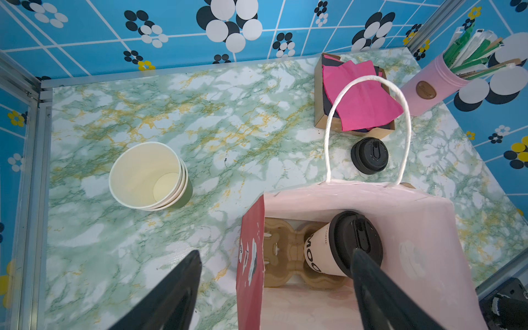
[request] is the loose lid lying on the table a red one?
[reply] no, the loose lid on the table is black.
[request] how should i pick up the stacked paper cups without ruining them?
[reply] grip them gently around the sides, since squeezing hard could crush the paper.
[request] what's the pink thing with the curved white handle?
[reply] it's an open carrier bag with a drink cup inside.
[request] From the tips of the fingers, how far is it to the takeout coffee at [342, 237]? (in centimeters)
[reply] 19.8 centimeters.
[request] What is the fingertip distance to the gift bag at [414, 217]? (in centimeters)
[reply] 22.1 centimeters.
